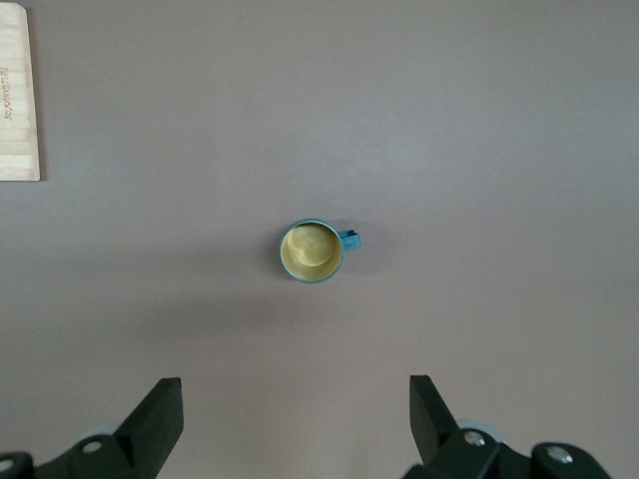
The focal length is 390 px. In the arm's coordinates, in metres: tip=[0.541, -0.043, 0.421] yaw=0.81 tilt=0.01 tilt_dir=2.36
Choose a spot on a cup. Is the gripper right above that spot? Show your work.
Cup: pixel (314, 246)
Going straight down, the gripper lands at: (311, 252)
Error right in the picture ≈ 0.003 m
Error up in the picture ≈ 0.008 m
Picture right, in the arm's axes = (cos(yaw), sin(yaw)) = (cos(0.81), sin(0.81)) = (0.689, 0.724)
Picture up, in the arm's axes = (-sin(yaw), cos(yaw)) = (-0.724, 0.689)
Move = error right * picture right + error up * picture up = 0.003 * (0.689, 0.724) + 0.008 * (-0.724, 0.689) = (-0.004, 0.008) m
Target = tip + move = (0.541, -0.043) + (-0.004, 0.008) = (0.537, -0.035) m
Distance to move = sqrt((-0.004)^2 + 0.008^2) = 0.009 m
Lined up (within 0.02 m)? 0.009 < 0.02, so yes
